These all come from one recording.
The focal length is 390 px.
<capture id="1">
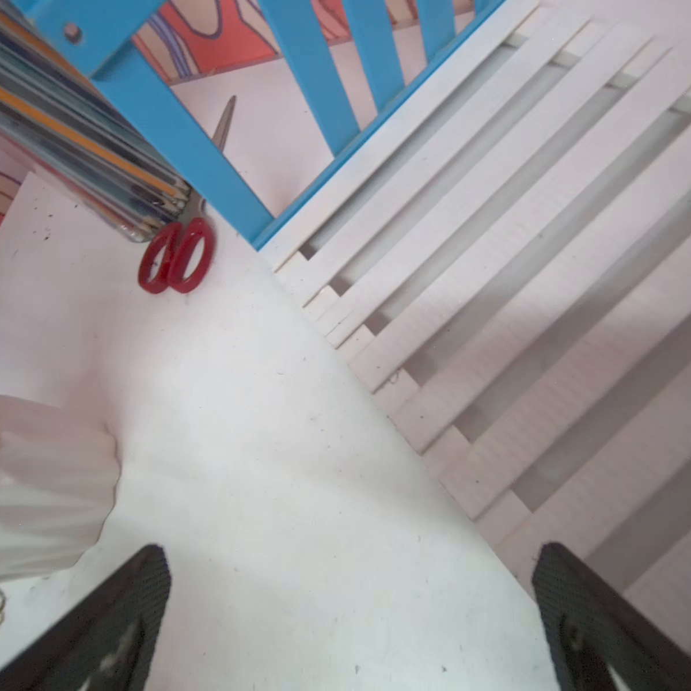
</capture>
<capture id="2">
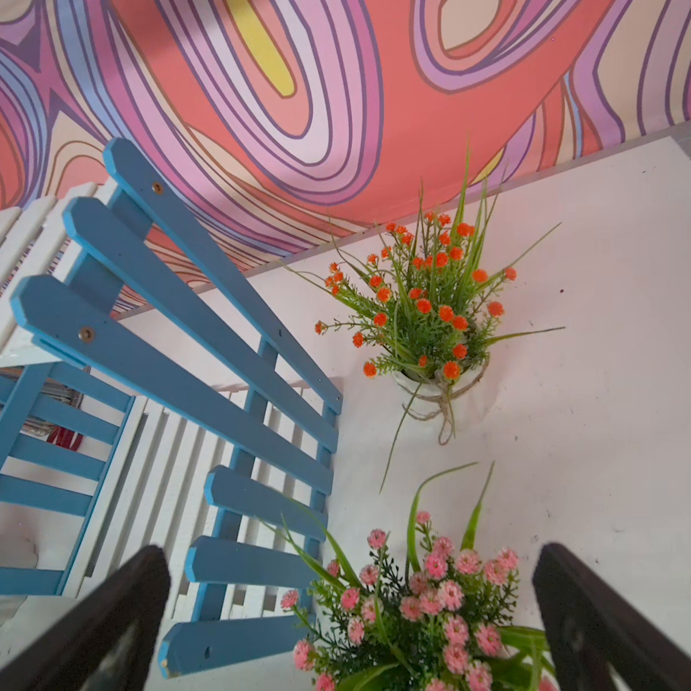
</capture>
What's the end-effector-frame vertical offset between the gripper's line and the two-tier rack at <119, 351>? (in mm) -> 7 millimetres up.
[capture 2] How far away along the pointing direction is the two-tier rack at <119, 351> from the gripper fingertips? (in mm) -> About 92 millimetres.
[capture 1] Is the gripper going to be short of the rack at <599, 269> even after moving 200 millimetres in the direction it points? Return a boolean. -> false
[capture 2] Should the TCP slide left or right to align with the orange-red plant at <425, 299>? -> Right.
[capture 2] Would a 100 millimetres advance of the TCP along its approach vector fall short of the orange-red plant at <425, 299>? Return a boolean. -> true
